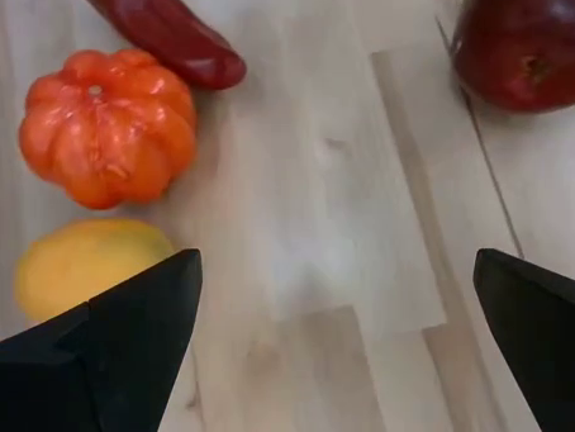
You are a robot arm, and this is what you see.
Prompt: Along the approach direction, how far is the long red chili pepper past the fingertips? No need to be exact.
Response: around 15 cm

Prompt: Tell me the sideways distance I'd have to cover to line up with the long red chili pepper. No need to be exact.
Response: 11 cm left

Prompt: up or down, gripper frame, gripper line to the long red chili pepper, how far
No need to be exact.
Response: 8 cm up

